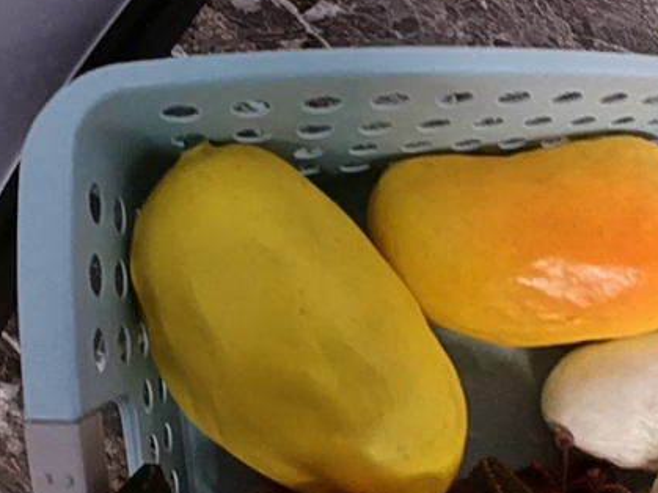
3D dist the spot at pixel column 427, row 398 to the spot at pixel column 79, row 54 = 20.3 cm
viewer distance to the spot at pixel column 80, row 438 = 8.5 cm
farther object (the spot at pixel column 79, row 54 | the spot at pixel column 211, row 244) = the spot at pixel column 79, row 54
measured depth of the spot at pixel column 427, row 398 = 12.1 cm
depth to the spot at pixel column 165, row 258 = 11.0 cm
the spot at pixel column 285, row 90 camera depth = 10.2 cm
